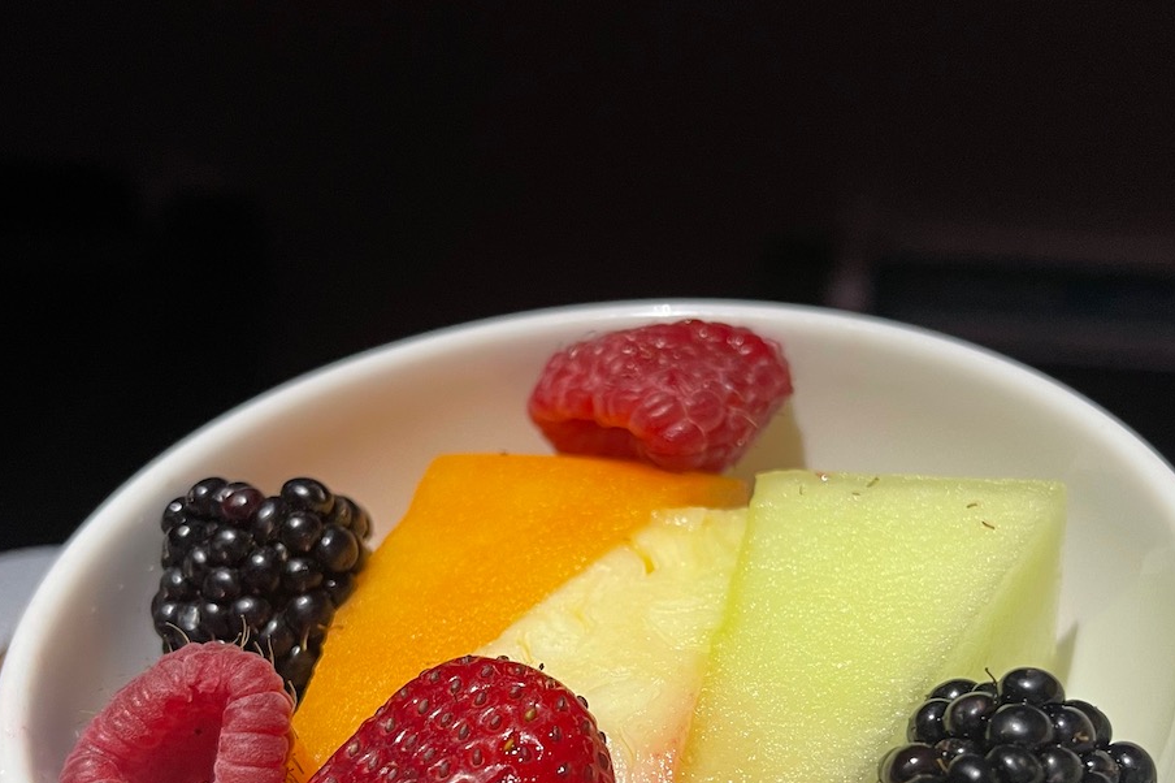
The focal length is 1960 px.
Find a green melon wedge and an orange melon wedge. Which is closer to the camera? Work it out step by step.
Green melon wedge: at (826, 729), depth ≈ 19.5 cm
Orange melon wedge: at (476, 571), depth ≈ 21.8 cm
Comparison: 19.5 < 21.8
Closer to the camera: green melon wedge
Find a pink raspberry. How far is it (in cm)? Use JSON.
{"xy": [662, 393], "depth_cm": 22.2}
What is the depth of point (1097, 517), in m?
0.218
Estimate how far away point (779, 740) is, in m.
0.194
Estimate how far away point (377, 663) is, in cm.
21.2
